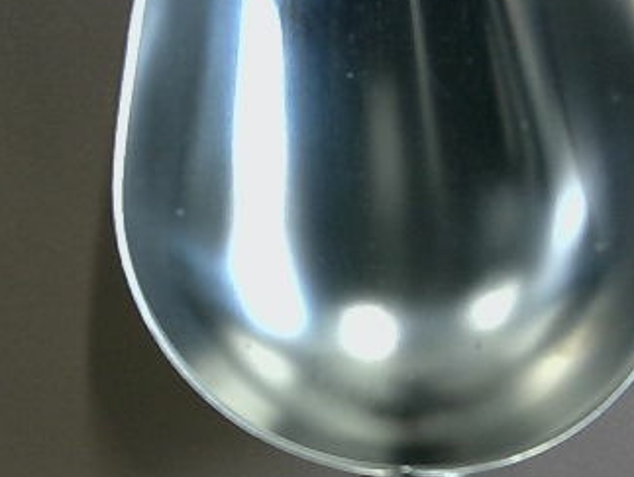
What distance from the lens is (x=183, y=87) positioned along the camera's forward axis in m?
0.159

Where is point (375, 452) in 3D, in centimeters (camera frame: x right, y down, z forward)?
(0.9, 3.3, 14.0)

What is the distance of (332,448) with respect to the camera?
140 mm

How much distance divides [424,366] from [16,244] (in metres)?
0.100

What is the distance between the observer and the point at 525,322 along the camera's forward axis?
0.145m

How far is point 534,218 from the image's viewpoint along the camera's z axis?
151 mm

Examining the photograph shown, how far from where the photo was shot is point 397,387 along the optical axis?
14.3 cm

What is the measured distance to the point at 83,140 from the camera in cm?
19.8

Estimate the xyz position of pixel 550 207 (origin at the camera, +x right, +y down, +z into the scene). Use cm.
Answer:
(3.8, -0.5, 15.2)

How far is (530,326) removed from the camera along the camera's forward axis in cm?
14.5

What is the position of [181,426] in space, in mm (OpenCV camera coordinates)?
(-30, 42, 197)

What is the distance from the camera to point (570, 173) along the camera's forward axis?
0.506 ft

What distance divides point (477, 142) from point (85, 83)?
89mm

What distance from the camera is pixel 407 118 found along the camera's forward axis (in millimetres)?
162
